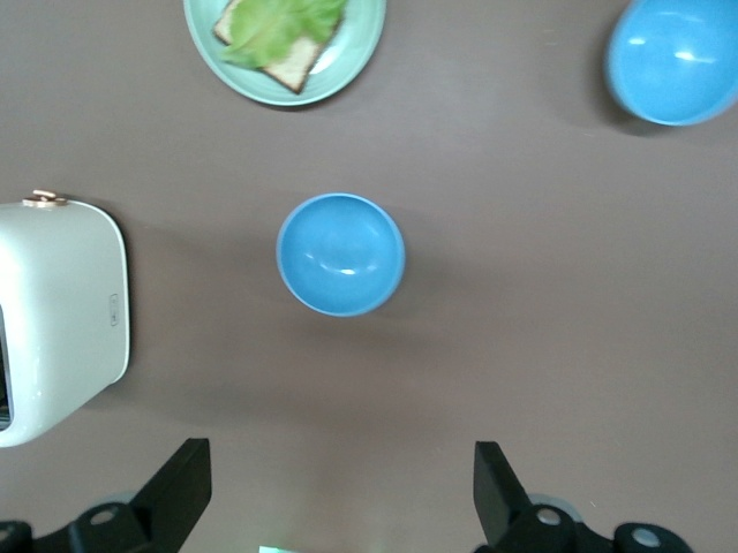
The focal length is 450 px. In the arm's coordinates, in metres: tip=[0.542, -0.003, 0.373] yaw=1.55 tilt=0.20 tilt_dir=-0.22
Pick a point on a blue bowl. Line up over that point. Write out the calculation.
Blue bowl: pixel (341, 254)
Going straight down, the gripper lands at: (375, 247)
Error right in the image ≈ -0.041 m
Error up in the image ≈ -0.009 m
Image right, in the arm's axes = (cos(yaw), sin(yaw)) = (cos(1.55), sin(1.55)) = (0.021, 1.000)
Image up, in the arm's axes = (-sin(yaw), cos(yaw)) = (-1.000, 0.021)
Move = error right × image right + error up × image up = -0.041 × (0.021, 1.000) + (-0.009) × (-1.000, 0.021) = (0.008, -0.041) m
Target = tip + move = (0.542, -0.003) + (0.008, -0.041) = (0.550, -0.044) m
Distance to move = √(0.008² + (-0.041)²) = 0.042 m
Already lined up (within 0.02 m)? 0.042 ≥ 0.02, so no
